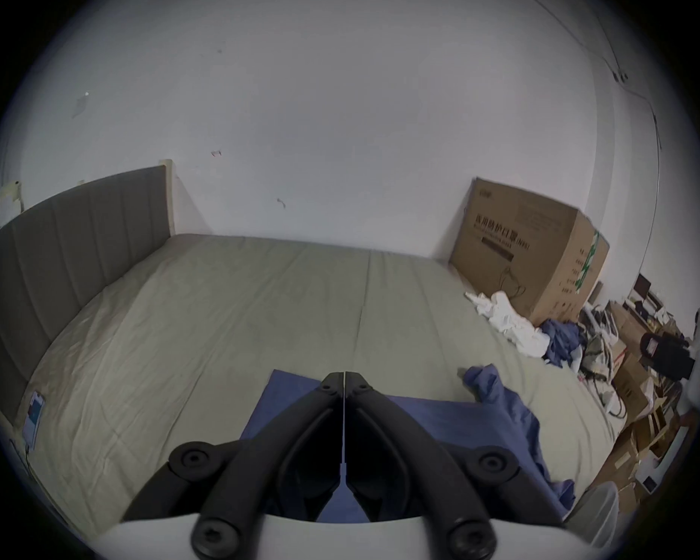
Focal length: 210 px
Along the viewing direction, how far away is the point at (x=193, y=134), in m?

It's roughly 0.655 m from the lens.

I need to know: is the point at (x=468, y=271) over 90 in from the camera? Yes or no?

no

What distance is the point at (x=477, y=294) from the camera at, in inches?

The depth is 32.4 in.

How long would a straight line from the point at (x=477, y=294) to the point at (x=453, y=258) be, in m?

~0.346 m

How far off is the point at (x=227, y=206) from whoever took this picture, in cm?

The depth is 86.2 cm.

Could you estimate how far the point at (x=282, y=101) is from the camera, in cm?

About 66.8 cm from the camera.

